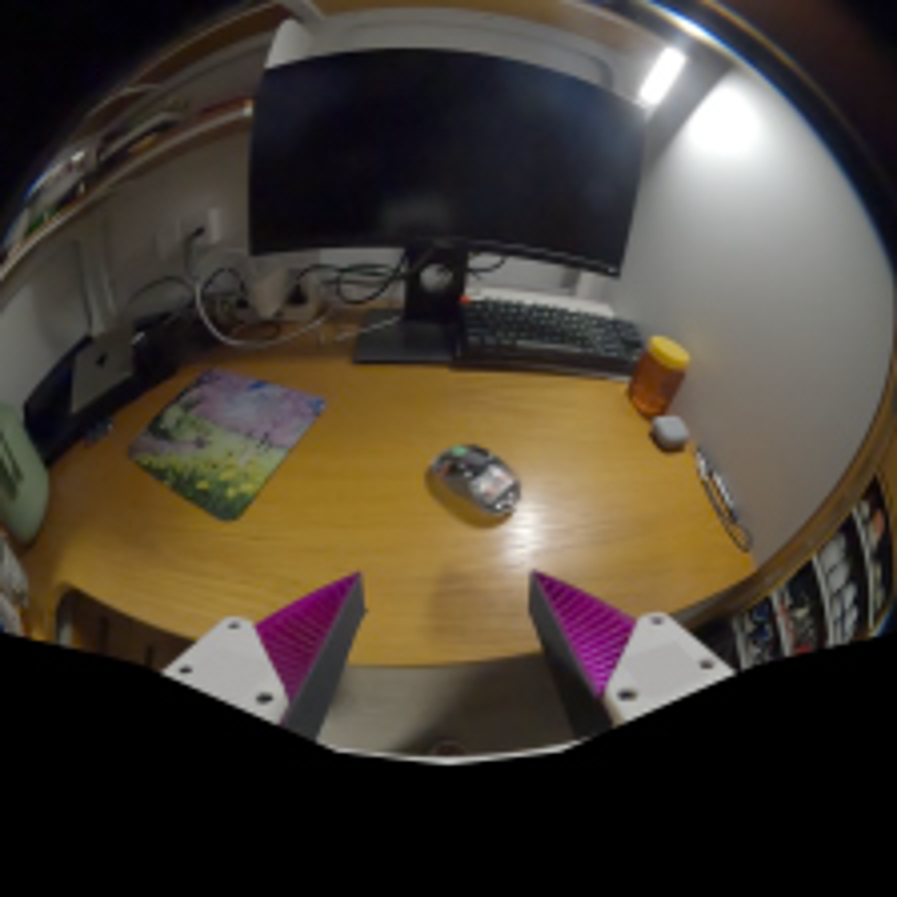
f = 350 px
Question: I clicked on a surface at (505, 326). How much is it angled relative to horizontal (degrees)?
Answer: 13

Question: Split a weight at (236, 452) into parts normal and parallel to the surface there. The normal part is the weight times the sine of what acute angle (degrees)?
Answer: 89

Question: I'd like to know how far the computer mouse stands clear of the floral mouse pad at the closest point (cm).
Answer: 16.5

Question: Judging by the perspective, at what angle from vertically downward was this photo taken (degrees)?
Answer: 44

